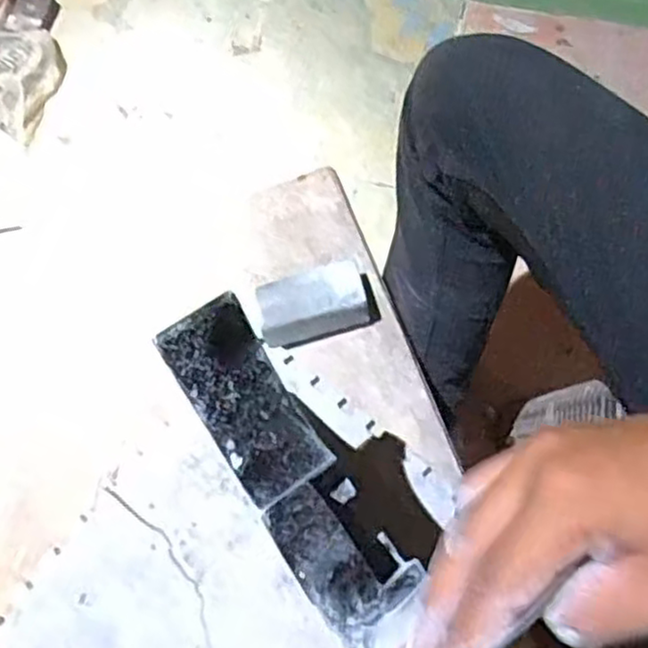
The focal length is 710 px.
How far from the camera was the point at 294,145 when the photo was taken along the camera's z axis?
114.2cm

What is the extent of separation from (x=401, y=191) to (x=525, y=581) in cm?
38.2

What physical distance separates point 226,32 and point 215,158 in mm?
253

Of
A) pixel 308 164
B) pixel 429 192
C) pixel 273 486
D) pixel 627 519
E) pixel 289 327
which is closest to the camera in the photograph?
pixel 627 519

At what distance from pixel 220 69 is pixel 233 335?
952 mm

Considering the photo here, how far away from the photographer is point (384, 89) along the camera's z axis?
114.7cm

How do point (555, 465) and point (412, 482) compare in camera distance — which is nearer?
point (555, 465)

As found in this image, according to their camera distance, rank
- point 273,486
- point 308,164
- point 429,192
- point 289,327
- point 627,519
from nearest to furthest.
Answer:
point 627,519 < point 273,486 < point 429,192 < point 289,327 < point 308,164

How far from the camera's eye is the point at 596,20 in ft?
3.71

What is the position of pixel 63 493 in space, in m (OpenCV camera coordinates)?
(-0.210, 0.133, 0.632)

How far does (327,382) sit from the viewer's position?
63.0 cm

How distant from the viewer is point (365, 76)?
1.17m

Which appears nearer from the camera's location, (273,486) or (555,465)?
(555,465)

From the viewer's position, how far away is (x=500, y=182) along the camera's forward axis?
51.2 centimetres

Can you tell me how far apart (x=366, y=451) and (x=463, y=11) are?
0.90 meters

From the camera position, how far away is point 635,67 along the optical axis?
1.11m

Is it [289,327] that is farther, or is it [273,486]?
[289,327]

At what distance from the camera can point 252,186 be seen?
1117 millimetres

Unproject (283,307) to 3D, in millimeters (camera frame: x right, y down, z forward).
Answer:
(-32, -16, 609)

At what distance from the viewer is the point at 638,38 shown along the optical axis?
1115mm

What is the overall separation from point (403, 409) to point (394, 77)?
726 millimetres

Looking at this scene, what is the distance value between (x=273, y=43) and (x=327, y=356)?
77.4 centimetres

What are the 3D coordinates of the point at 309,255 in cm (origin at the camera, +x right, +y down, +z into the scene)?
(-1.2, -6.6, 66.7)
